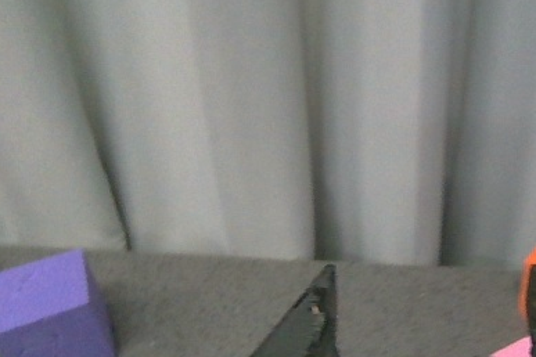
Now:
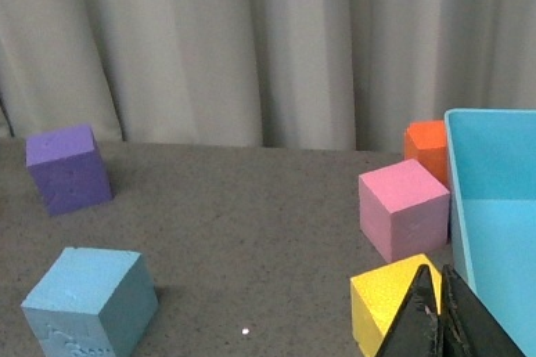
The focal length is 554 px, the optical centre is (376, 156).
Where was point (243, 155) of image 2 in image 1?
[292, 276]
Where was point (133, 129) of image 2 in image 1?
[141, 233]
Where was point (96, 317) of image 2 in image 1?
out of view
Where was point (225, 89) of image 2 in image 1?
[270, 190]
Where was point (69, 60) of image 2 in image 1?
[55, 154]
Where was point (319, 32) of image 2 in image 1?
[408, 119]
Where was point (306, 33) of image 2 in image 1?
[389, 120]
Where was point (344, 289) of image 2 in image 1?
out of view
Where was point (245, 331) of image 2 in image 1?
out of view
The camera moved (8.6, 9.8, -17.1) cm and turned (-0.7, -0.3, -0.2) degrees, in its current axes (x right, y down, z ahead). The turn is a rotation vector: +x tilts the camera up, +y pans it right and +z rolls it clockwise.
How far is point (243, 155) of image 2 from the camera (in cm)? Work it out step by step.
Same point in image 1: (292, 276)
Lens distortion: small
With the camera's turn undone = (292, 276) rotated by (0.7, 0.3, 0.2) degrees = (295, 269)
Disparity in y = 269 − 155 = 114 px
Pixels from centre = 269 − 156 = 113 px
Depth = (focal length × move down − pixels from centre × move ahead) ÷ disparity = (554 × 9.8 − 113 × (-17.1)) ÷ 114 = (5429.2 − (-1932.3)) ÷ 114 = 7361.5 ÷ 114 = 64.6 cm
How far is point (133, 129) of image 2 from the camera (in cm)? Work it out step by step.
Same point in image 1: (141, 233)
Lens distortion: small
With the camera's turn undone = (141, 233) rotated by (0.7, 0.3, 0.2) degrees = (145, 225)
Disparity in y = 225 − 129 = 96 px
Pixels from centre = 225 − 156 = 69 px
Depth = (focal length × move down − pixels from centre × move ahead) ÷ disparity = (554 × 9.8 − 69 × (-17.1)) ÷ 96 = (5429.2 − (-1179.9)) ÷ 96 = 6609.1 ÷ 96 = 68.8 cm
